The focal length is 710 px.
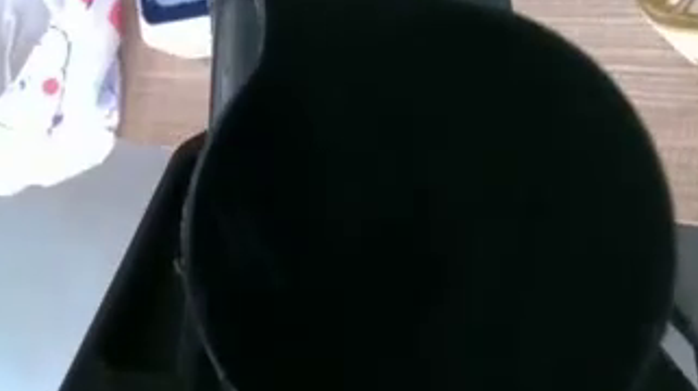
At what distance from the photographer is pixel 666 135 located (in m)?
0.382

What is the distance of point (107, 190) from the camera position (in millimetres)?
1687

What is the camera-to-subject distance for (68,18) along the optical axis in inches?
20.75

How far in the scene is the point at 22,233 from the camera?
186.7 cm

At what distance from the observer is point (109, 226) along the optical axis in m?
1.688

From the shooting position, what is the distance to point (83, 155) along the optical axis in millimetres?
575

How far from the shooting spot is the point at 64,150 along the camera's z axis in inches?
22.24

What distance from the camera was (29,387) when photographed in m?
1.871
